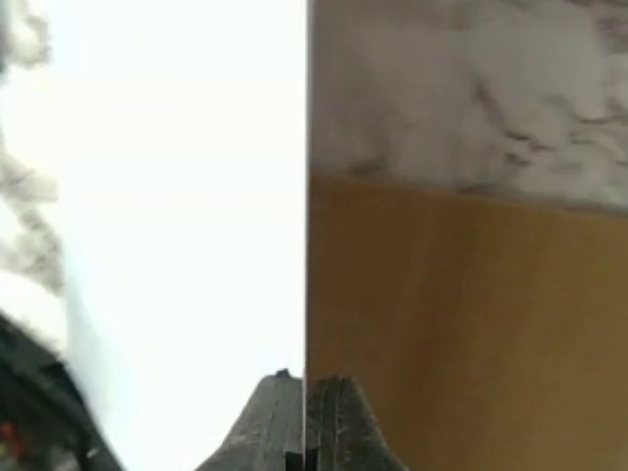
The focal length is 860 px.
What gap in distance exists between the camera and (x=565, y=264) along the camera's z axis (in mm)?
243

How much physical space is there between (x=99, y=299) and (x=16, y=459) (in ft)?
0.760

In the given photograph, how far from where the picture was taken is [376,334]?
11.87 inches

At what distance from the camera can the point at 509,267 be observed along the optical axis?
0.838 feet

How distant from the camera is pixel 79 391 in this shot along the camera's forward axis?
47.7 centimetres

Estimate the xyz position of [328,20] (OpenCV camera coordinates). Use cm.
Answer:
(0.5, -6.7, 27.2)

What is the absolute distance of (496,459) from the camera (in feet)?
0.936

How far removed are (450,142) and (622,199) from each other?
5.5cm

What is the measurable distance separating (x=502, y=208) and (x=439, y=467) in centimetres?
10.8

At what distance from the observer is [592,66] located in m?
0.221

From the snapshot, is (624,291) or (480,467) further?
(480,467)

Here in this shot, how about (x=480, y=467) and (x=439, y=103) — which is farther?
(x=480, y=467)

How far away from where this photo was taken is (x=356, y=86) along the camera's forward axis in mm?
274

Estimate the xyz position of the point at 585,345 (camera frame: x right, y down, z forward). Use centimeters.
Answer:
(8.0, 3.2, 24.7)

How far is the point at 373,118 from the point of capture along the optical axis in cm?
27.4

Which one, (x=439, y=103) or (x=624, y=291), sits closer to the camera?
(x=624, y=291)

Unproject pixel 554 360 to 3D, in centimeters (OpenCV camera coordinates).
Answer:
(7.3, 3.8, 25.6)

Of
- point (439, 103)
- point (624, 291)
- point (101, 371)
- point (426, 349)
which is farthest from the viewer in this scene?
point (101, 371)

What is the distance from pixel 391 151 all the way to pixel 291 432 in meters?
0.174

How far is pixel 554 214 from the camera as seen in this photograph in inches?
9.42

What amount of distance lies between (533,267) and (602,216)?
0.092 feet

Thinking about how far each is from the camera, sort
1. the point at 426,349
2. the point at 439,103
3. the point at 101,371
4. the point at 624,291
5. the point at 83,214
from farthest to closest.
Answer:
the point at 101,371 > the point at 83,214 > the point at 426,349 > the point at 439,103 > the point at 624,291
